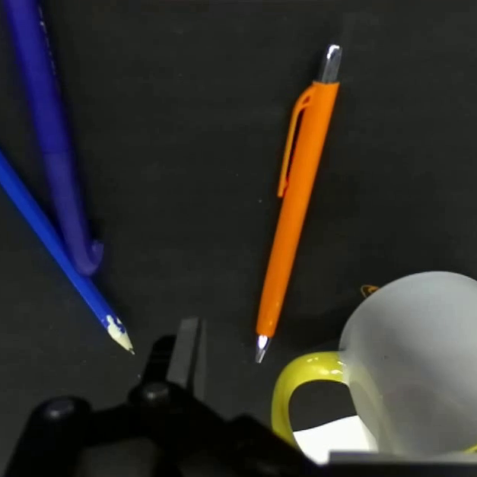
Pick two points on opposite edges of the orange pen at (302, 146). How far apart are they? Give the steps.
Actual size ≈ 12.4 cm
Opposite edges: (256, 331), (328, 47)
Apparent size = √((328 - 256)² + (331 - 47)²) = 293 px
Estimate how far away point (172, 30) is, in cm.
18.3
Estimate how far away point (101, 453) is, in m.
0.102
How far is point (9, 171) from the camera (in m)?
0.198
